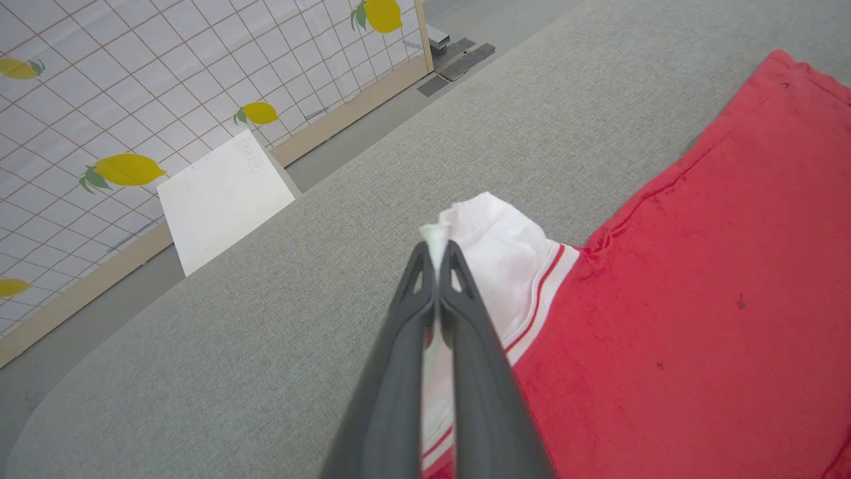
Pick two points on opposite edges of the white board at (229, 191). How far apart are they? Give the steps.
Physical size: about 23.6 cm
Opposite edges: (171, 232), (276, 160)
Size in the image = sqrt((276 - 171)^2 + (232 - 160)^2) = 127 px
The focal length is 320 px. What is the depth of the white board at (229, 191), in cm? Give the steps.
Depth = focal length * physical size / size in the image = 320 * 23.6 / 127 = 59.5 cm
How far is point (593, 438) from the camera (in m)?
0.164
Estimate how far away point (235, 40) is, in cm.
56.9
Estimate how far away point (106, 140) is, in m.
0.544
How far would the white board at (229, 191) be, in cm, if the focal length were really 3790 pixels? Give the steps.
Depth = focal length * physical size / size in the image = 3790 * 23.6 / 127 = 704.3 cm
